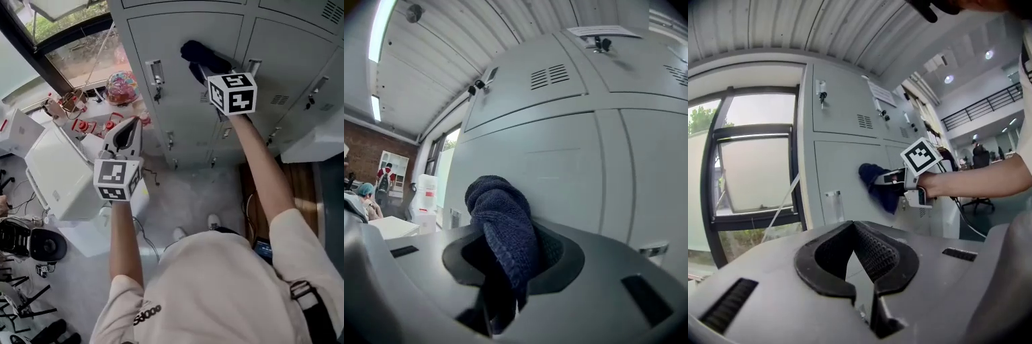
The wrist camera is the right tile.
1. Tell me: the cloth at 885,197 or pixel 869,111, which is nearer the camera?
The cloth at 885,197, by the look of it.
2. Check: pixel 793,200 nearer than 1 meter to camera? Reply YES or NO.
YES
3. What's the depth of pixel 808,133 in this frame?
Close to 257 millimeters.
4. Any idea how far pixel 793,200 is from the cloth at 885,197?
Around 780 millimeters.
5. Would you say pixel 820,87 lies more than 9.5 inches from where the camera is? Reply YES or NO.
YES
